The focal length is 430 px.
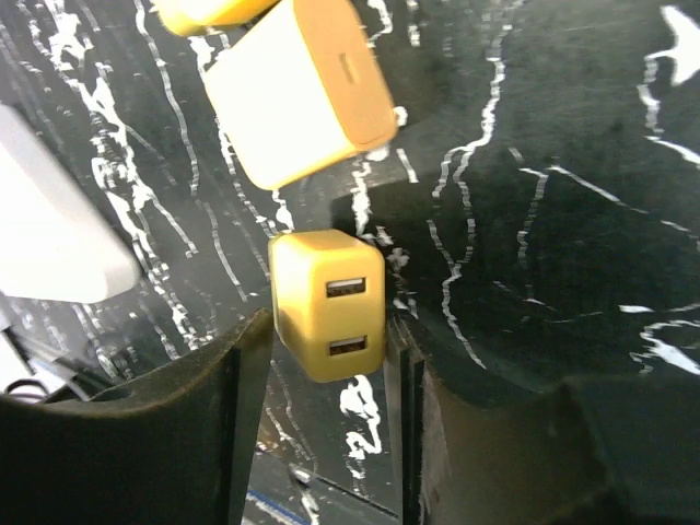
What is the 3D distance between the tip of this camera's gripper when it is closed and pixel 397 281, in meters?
0.028

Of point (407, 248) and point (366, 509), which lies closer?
point (407, 248)

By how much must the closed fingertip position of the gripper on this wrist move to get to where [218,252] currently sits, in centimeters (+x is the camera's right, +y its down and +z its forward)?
(-5.9, -2.4, 6.8)

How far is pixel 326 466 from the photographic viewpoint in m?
0.259

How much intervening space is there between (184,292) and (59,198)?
0.100m

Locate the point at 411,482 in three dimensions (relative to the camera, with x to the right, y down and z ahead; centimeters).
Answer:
(1.6, 5.8, 11.5)

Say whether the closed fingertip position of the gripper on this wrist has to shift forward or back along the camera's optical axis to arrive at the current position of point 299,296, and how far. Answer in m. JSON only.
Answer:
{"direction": "back", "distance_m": 0.020}

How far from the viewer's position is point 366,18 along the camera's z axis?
0.118m

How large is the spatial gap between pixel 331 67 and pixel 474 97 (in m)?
0.038

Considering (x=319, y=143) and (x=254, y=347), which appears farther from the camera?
(x=254, y=347)

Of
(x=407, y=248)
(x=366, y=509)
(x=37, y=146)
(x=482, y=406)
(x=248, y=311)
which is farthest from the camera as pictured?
(x=37, y=146)

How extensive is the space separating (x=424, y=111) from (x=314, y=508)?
0.284m

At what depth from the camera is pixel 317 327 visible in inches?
5.06

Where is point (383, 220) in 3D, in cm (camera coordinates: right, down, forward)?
(1.1, -1.6, 14.7)

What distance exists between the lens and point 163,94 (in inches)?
7.31

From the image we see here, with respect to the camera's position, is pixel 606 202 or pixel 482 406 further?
pixel 606 202

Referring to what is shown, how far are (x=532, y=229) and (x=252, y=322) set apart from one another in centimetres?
8.9

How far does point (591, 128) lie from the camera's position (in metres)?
0.099

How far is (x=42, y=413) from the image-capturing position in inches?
1.63

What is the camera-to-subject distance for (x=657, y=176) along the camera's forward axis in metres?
0.096

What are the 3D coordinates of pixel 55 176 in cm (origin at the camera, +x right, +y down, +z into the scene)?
(-18.9, -5.7, 27.2)

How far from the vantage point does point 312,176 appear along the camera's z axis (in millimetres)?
157

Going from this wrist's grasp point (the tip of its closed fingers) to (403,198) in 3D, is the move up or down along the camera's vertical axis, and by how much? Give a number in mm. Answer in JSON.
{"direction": "up", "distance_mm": 39}

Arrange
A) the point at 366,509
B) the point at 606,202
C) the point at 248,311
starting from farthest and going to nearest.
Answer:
the point at 366,509 → the point at 248,311 → the point at 606,202

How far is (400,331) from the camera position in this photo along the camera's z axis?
0.427 feet

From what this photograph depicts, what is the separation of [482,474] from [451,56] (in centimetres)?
9.7

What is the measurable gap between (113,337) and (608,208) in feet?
1.344
